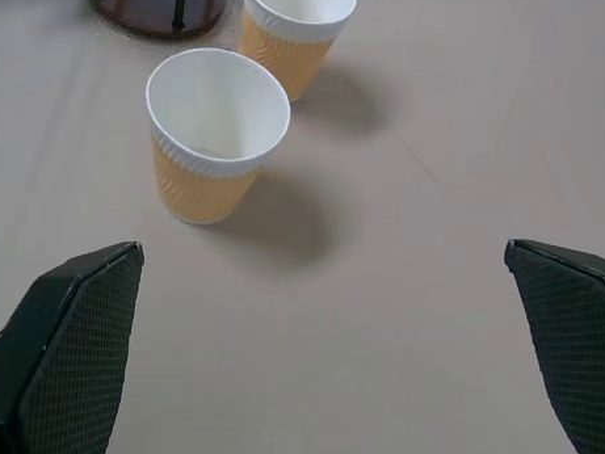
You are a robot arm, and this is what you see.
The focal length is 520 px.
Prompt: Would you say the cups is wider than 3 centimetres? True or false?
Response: True.

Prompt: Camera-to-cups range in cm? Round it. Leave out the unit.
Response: 33

